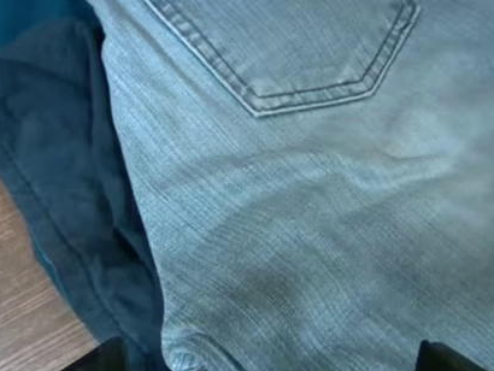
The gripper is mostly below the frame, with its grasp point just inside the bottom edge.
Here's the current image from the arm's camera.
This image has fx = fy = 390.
**Question:** For alignment with the black garment at <40, 122>, what lateral step should the arm take? Roughly is fine.
**Answer:** 5 inches left

**Question:** Need to know: does aligning with the denim at <428, 204> require a leftward move of the jaws? Reply YES or NO.
**Answer:** NO

**Question:** The denim at <428, 204> — how far ahead of the fingertips along the approach axis? Roughly is fine.
**Answer:** 4 inches

**Question:** In the gripper's camera frame: up or down to point at the black garment at <40, 122>?
**Answer:** up

**Question:** From where this photo was taken, how far away is the black garment at <40, 122>? Roughly is fine.
**Answer:** 7 inches

